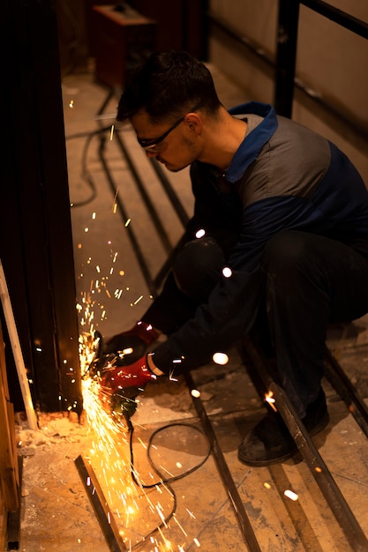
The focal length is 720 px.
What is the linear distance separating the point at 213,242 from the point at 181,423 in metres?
0.65

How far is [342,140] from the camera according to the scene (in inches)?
139

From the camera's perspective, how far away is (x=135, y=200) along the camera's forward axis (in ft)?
13.4

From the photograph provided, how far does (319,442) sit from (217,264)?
69cm

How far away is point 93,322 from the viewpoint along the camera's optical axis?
9.76 feet

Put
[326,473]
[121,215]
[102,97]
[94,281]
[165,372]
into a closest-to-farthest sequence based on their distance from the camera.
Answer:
[326,473], [165,372], [94,281], [121,215], [102,97]

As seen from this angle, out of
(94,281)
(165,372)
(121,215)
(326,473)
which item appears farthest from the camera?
(121,215)

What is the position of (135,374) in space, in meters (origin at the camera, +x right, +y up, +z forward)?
(-0.16, -0.32, 2.37)

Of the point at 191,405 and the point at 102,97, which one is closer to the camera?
the point at 191,405

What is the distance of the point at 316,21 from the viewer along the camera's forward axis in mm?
3740

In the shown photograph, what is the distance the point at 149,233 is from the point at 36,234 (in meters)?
1.70

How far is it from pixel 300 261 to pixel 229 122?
49cm

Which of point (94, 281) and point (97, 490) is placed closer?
point (97, 490)

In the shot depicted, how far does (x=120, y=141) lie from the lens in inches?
189

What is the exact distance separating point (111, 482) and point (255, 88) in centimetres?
382

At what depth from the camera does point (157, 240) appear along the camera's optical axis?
12.0 ft

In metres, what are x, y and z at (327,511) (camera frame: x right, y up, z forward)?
(0.43, -0.70, 2.13)

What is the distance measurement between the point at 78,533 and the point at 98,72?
4.70m

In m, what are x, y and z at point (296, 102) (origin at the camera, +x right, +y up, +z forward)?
(0.66, 1.02, 4.23)

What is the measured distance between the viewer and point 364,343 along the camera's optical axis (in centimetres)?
282

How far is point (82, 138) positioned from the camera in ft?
16.0

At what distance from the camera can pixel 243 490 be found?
87.2 inches

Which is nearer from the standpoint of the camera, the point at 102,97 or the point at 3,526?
the point at 3,526
